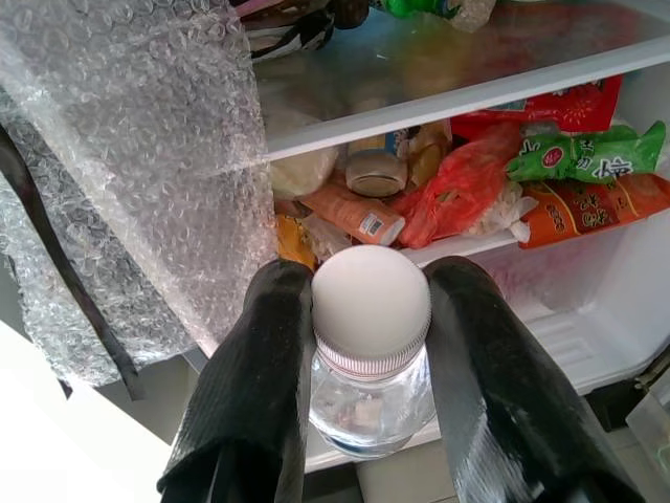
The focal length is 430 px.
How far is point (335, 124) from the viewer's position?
15.86 inches

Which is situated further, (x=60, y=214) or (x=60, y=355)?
(x=60, y=355)

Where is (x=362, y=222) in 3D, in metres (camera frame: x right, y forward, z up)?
(0.029, 0.521, 0.037)

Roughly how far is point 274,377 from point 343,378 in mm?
38

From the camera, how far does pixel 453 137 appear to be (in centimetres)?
53.0

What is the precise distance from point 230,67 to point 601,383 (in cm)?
73.4

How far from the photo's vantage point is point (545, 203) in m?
0.52

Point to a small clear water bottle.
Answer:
(372,393)

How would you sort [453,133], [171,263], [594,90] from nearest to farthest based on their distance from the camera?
[171,263], [594,90], [453,133]

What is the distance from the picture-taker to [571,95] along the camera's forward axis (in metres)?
0.47

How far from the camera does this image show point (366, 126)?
393 millimetres

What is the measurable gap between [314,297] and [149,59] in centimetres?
19.8

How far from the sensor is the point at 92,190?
0.782ft

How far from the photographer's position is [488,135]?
50.2cm

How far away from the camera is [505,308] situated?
0.248 feet

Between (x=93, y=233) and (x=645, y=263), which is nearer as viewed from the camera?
(x=93, y=233)

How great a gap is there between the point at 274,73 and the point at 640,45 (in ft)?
1.30

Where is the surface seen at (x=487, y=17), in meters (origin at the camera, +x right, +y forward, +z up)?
(0.184, 0.525, 0.292)
